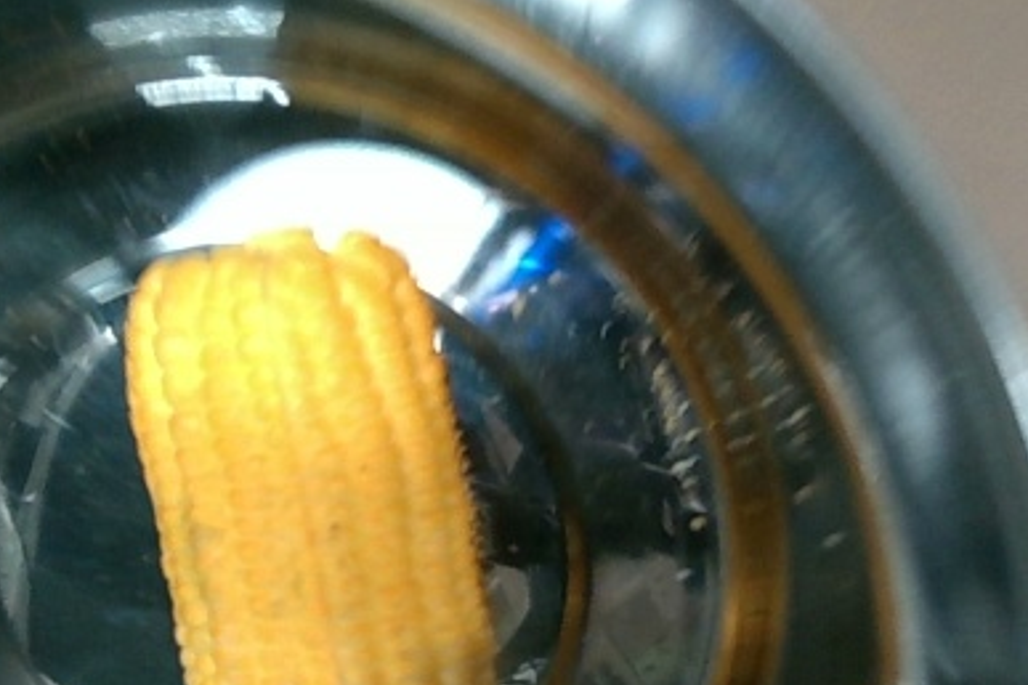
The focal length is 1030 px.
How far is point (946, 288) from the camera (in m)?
0.115
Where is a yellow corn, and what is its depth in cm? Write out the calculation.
Location: (290, 415)
Endpoints: (184, 665), (484, 605)
Size in the image = √((484 - 184)² + (665 - 605)²) = 306 px
True size ≈ 4.8 cm
Depth = focal length × true size / size in the image = 1030 × 4.8 / 306 = 16.2 cm
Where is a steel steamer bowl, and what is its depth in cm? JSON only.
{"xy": [91, 6], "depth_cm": 15.7}
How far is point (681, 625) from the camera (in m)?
0.212
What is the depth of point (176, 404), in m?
0.151
